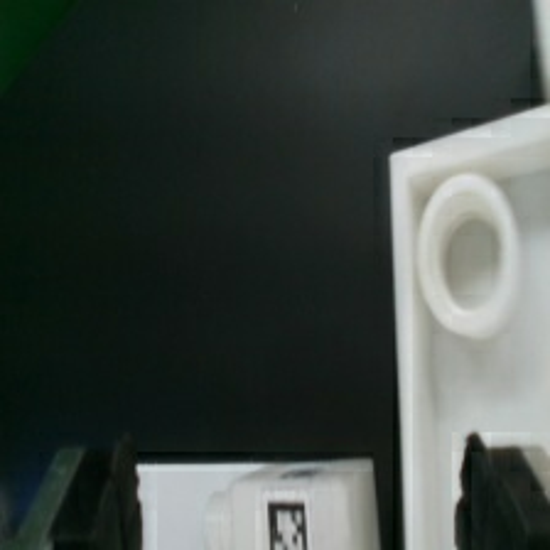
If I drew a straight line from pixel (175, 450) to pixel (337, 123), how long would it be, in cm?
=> They're about 16.2 centimeters apart.
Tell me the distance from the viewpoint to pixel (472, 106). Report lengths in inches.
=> About 6.8 inches from the camera.
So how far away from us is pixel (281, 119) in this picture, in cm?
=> 23.2 centimeters from the camera.
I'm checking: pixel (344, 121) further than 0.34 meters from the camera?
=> no
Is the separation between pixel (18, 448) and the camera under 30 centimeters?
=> no
